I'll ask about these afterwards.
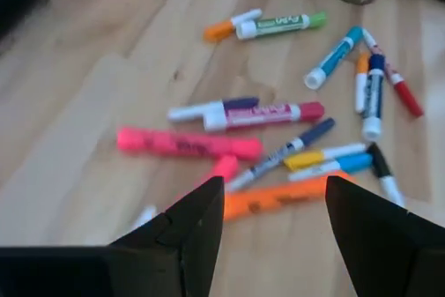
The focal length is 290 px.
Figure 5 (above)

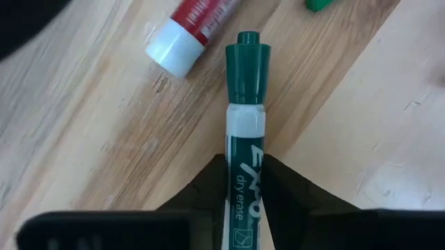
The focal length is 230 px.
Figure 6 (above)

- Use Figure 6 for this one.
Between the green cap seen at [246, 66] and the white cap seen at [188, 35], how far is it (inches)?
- 1.0 inches.
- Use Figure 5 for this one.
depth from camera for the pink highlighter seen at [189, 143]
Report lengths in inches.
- 9.5 inches.
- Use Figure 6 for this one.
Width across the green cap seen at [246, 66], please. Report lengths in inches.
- 0.6 inches.
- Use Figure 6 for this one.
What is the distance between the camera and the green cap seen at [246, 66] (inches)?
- 3.2 inches.
